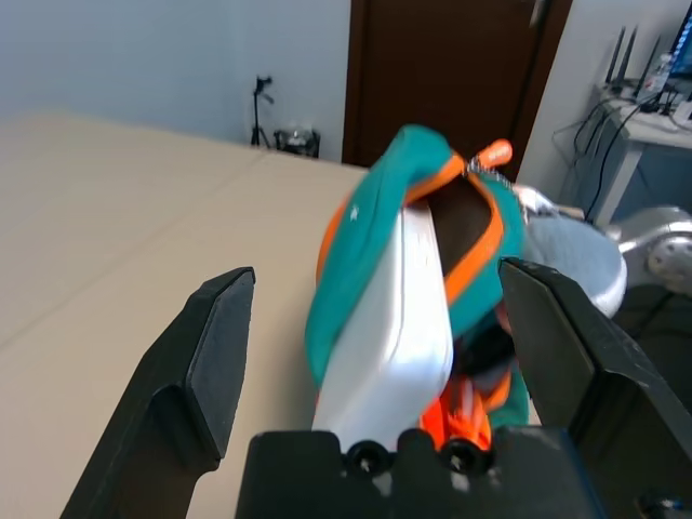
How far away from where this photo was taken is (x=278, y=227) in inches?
23.91

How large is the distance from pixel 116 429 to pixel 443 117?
86.68 inches

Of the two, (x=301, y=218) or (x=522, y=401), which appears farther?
(x=301, y=218)

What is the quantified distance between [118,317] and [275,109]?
80.65 inches

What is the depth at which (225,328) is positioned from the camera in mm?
100

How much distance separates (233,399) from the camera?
10.1 centimetres

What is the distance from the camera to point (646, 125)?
4.376 ft

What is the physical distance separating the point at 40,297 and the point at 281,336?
0.261 m

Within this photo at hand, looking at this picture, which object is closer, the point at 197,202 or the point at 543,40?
the point at 197,202

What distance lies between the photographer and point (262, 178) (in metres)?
0.721

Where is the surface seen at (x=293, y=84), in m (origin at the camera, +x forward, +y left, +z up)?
(2.186, 0.280, 0.912)

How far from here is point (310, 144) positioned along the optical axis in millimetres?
2254

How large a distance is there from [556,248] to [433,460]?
0.726 ft

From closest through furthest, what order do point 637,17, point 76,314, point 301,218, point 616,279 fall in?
point 616,279
point 76,314
point 301,218
point 637,17

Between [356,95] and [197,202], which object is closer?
[197,202]

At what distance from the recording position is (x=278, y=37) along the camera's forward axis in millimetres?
2074

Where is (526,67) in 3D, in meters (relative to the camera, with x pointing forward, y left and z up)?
(1.879, -0.783, 0.862)

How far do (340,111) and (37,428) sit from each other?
2.082 meters

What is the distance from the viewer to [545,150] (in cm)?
200.9

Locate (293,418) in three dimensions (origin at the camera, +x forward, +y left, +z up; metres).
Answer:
(0.370, 0.047, -0.135)

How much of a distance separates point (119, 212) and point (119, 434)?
605 mm

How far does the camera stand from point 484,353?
311 mm

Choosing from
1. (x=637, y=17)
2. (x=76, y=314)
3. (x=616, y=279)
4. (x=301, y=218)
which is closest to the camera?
(x=616, y=279)
